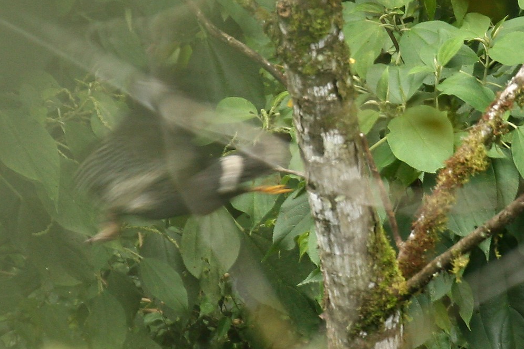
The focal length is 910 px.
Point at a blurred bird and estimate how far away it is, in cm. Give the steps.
Position in the image: (168, 172)
Edge pixels: (76, 177), (285, 160)
Size in the image = √((285 − 76)² + (177 − 160)²) = 210 px
True size ≈ 22.2 cm
Distance = focal length × true size / size in the image = 910 × 22.2 / 210 = 96.2 cm
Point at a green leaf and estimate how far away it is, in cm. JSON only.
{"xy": [514, 313], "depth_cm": 104.1}
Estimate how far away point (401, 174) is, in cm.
95.2
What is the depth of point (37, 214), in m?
1.104
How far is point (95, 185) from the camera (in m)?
1.025
